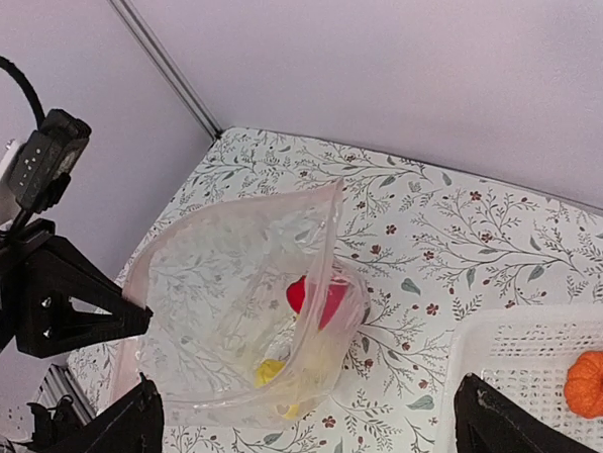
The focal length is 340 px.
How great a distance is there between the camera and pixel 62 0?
1.504 ft

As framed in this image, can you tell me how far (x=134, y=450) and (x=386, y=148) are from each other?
1.961 feet

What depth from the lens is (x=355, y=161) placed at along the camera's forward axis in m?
0.615

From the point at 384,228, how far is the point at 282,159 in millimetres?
277

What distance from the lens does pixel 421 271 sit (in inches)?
18.14

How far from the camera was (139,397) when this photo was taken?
81mm

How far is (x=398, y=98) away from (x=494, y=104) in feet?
0.486

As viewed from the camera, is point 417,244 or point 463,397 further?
point 417,244

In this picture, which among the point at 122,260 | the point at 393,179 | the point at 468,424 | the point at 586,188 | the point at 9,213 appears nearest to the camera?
the point at 468,424

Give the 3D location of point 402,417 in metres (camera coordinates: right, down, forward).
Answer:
(0.124, 0.234, 0.368)

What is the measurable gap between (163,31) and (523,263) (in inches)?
30.94

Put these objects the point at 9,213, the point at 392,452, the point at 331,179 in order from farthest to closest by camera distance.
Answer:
the point at 331,179 > the point at 392,452 > the point at 9,213

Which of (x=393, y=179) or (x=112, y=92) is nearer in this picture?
(x=393, y=179)

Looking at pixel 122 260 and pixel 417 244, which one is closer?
pixel 417 244

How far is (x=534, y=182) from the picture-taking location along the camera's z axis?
17.86 inches

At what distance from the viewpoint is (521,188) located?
461 mm

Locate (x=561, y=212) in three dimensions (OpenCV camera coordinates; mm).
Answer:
(388, -20, 414)

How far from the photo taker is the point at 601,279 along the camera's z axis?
0.342 m

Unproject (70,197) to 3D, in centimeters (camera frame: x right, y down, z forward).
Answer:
(-48.6, -6.0, 61.1)

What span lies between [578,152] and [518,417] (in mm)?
465

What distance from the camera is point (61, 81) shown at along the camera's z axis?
523mm

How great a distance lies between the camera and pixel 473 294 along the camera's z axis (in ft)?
1.361

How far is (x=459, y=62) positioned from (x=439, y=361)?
14.90 inches
